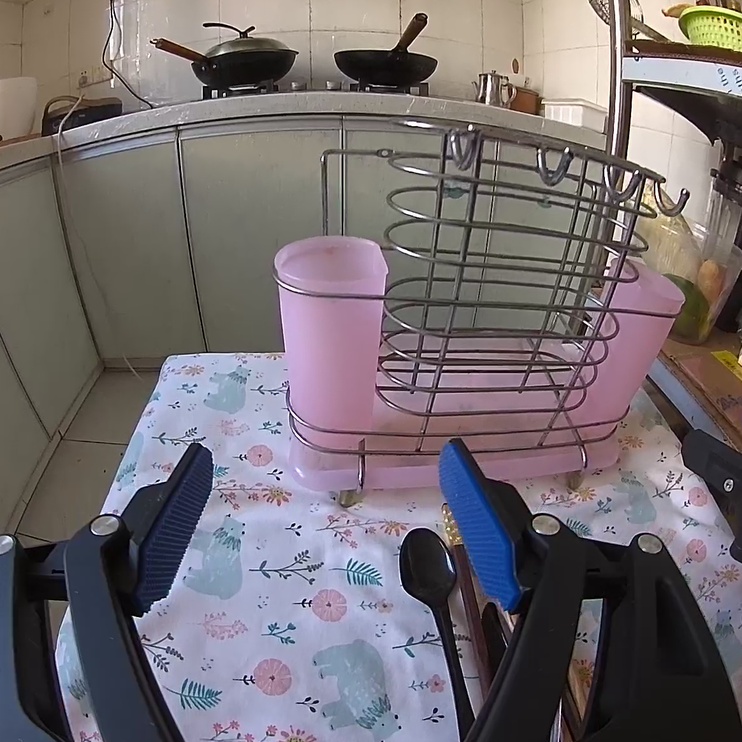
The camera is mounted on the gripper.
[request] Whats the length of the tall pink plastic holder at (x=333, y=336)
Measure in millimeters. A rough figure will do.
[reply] 132 mm
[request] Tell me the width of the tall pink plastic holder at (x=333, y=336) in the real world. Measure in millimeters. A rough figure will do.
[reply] 51 mm
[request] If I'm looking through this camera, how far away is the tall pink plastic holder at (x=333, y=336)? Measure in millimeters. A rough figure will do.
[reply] 200 mm
